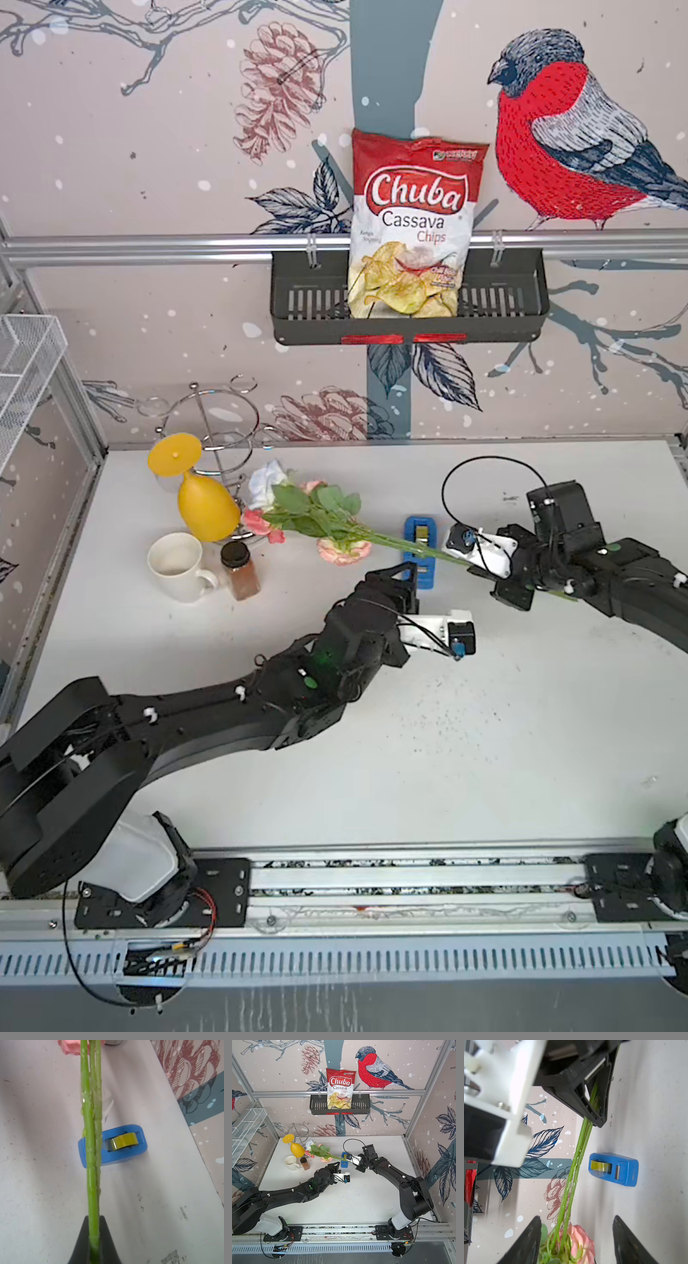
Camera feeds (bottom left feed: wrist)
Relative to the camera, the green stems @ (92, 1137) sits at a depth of 7.2 cm.
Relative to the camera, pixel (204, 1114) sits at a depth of 40.1 cm.
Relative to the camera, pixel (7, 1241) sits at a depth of 15.1 cm.
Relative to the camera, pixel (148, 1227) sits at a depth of 25.9 cm.
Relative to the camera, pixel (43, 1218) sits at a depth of 17.6 cm.
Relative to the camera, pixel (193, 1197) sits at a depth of 33.8 cm.
